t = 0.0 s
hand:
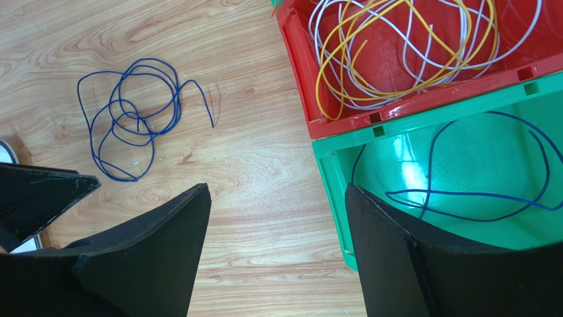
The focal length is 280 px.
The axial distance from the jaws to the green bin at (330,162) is 6.9 cm.
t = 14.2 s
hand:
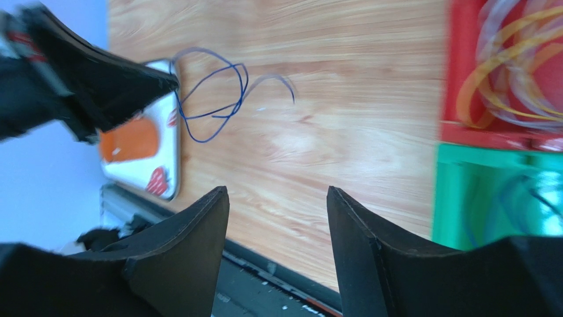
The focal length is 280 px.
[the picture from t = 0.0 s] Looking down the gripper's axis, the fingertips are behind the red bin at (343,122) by 7.1 cm.
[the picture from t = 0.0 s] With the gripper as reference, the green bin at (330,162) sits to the right.
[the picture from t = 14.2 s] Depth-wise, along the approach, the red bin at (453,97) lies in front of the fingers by 9.4 cm.
